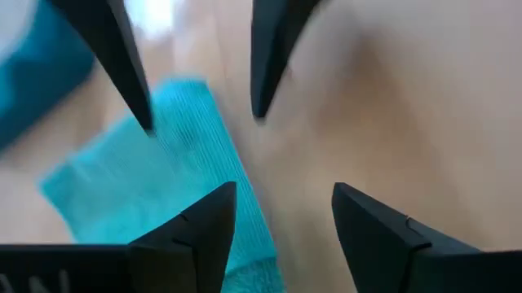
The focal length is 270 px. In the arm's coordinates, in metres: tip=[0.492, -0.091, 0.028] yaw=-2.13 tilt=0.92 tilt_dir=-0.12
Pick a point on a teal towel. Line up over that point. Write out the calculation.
Teal towel: pixel (136, 176)
Spot straight below the gripper: (312, 209)
Error right in the image ~ -0.130 m
Error up in the image ~ 0.036 m
Image right, in the arm's axes = (cos(yaw), sin(yaw)) = (cos(-2.13), sin(-2.13)) = (-0.531, -0.848)
Image up, in the arm's axes = (-sin(yaw), cos(yaw)) = (0.848, -0.531)
Move = error right * image right + error up * image up = -0.130 * (-0.531, -0.848) + 0.036 * (0.848, -0.531) = (0.100, 0.091) m
Goal = tip + move = (0.492, -0.091) + (0.100, 0.091) = (0.592, 0.000) m
Length of the move = sqrt(0.100**2 + 0.091**2) = 0.135 m
Lined up before moving (within 0.02 m)? 0.135 >= 0.02, so no
